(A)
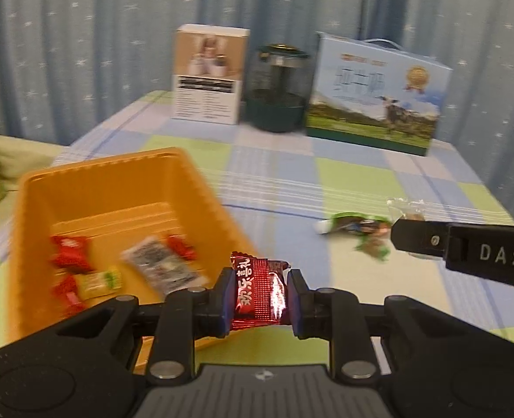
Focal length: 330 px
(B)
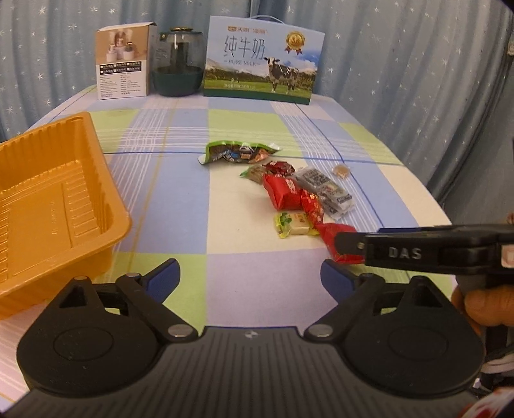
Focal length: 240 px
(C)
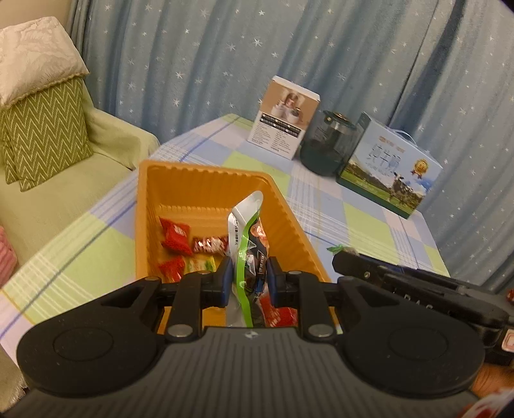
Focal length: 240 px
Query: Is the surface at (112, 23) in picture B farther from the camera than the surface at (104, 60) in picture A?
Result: no
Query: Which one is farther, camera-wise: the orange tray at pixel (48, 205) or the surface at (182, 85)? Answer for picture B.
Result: the surface at (182, 85)
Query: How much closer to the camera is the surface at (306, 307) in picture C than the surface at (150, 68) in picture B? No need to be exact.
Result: 16 inches
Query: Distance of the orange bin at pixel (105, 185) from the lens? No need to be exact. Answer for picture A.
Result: about 15 inches
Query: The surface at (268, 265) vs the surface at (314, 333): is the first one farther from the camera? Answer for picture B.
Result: yes
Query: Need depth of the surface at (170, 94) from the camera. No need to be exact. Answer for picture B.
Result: about 20 inches
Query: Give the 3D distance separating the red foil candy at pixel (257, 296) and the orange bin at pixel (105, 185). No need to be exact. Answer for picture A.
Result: about 12 inches
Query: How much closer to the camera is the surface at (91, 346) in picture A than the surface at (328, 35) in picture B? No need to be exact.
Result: 21 inches
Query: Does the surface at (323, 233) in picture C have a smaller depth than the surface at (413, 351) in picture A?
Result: no
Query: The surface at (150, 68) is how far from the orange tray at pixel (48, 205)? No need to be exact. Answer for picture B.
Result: about 16 inches
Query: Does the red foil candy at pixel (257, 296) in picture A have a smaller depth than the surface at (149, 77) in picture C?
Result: yes
